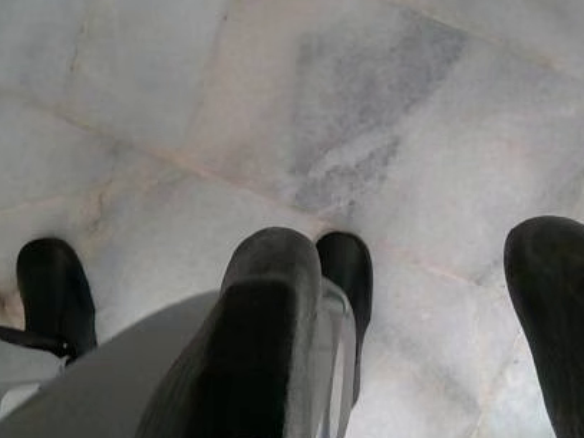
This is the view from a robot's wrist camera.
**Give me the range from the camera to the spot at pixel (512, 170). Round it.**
It's 24in away.

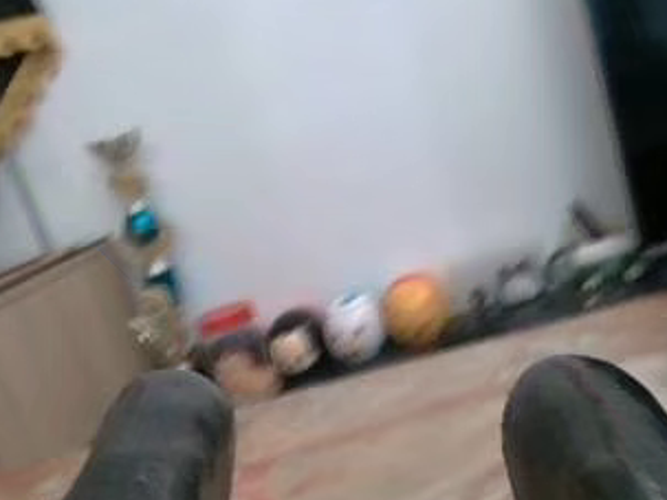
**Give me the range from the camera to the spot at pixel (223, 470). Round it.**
It's 3in away.

